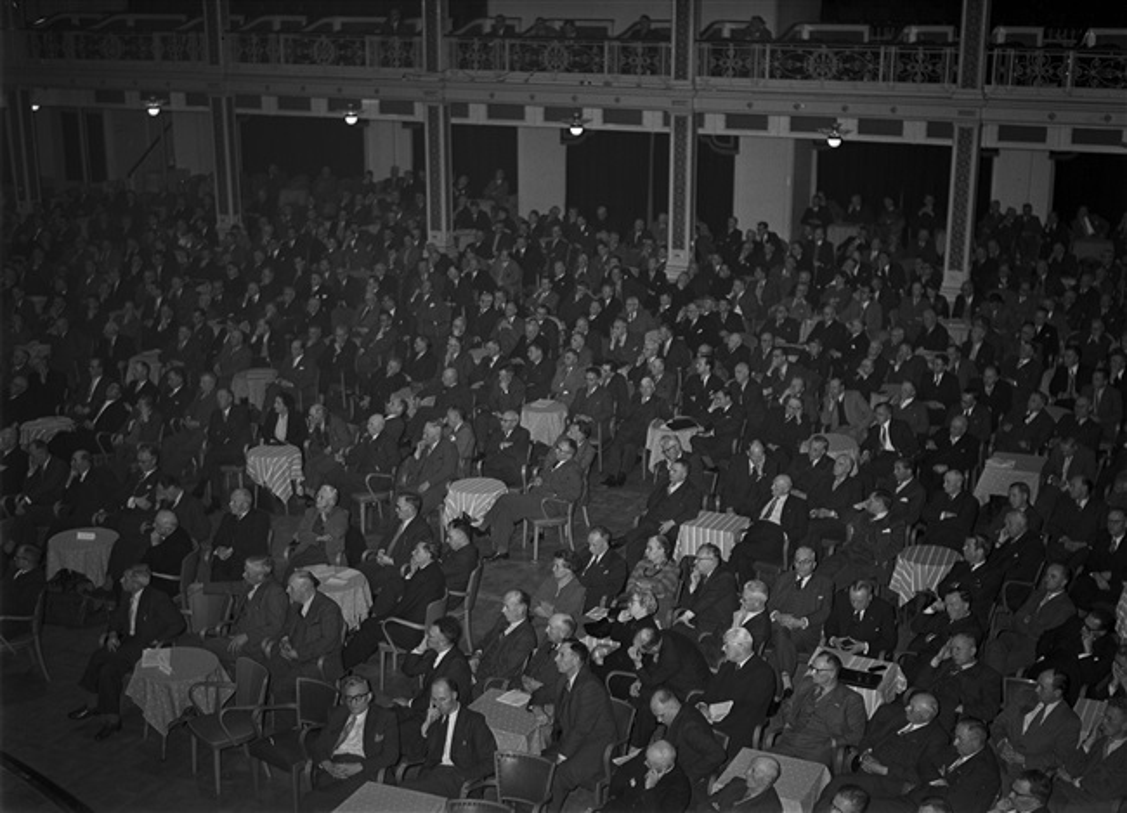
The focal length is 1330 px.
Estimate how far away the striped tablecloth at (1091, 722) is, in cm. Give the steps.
Edge pixels: (1080, 698), (1080, 743)
Actual size ≈ 31.3 cm
Apparent size = 743 - 698 = 45 px
Distance = focal length * actual size / apparent size = 1330 * 31.3 / 45 = 925.1 cm
